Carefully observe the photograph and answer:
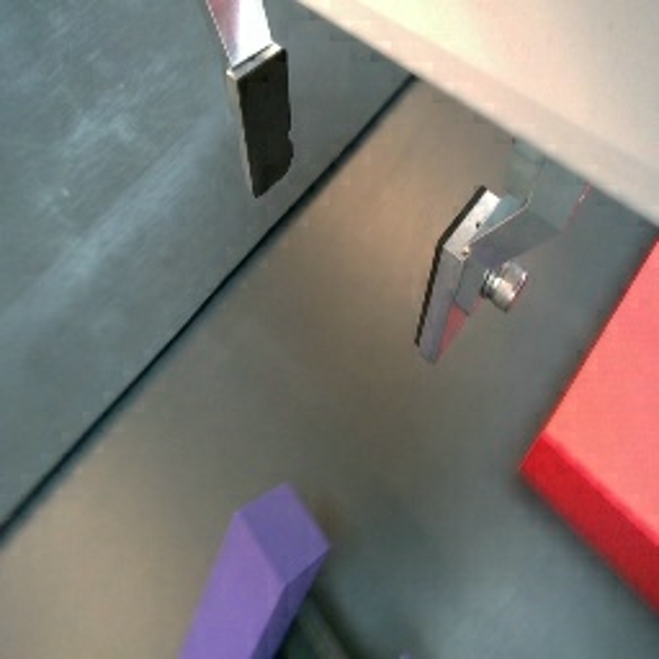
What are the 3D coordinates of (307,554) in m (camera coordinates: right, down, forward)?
(-0.006, 0.068, 0.161)

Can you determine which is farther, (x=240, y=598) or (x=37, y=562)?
(x=37, y=562)

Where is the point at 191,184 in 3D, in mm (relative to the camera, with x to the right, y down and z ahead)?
(-98, -82, 301)

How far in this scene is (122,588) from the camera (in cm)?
24.7

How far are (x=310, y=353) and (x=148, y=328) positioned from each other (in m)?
0.121

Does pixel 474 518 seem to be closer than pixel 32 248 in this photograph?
Yes

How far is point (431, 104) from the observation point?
355 mm

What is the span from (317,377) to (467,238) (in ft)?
0.588

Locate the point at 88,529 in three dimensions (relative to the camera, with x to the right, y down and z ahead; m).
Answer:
(-0.155, 0.100, 0.265)

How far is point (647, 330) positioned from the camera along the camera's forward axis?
198 millimetres

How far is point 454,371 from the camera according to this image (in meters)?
0.262

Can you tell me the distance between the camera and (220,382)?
288 mm

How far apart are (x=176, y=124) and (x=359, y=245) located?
0.152 meters

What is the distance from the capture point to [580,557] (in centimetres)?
21.3

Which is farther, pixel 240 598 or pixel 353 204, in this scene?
pixel 353 204

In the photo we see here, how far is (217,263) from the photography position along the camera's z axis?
0.310m

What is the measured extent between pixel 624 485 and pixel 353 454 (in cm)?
13.8

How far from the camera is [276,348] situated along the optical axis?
29.1 centimetres

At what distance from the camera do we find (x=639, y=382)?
0.190 meters

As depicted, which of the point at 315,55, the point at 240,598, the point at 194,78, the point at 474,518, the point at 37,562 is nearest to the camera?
the point at 240,598

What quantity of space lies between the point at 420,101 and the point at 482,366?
0.648 ft

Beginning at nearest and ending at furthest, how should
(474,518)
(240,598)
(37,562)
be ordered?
(240,598) < (474,518) < (37,562)
